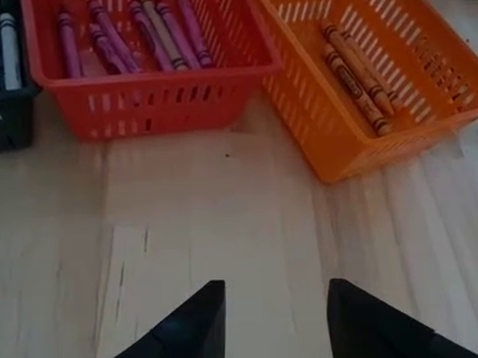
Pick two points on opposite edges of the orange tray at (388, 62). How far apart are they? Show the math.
Physical size ≈ 12.0 cm
Edges: (273, 103), (444, 20)
Size in the image = sqrt((444 - 273)^2 + (103 - 20)^2) = 190 px
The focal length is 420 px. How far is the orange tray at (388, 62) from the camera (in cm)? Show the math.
Depth = focal length * physical size / size in the image = 420 * 12.0 / 190 = 26.5 cm
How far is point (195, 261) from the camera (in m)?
0.208
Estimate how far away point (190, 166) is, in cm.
23.3
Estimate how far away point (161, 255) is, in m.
0.205
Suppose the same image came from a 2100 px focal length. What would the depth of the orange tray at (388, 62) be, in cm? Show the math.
Depth = focal length * physical size / size in the image = 2100 * 12.0 / 190 = 132.6 cm
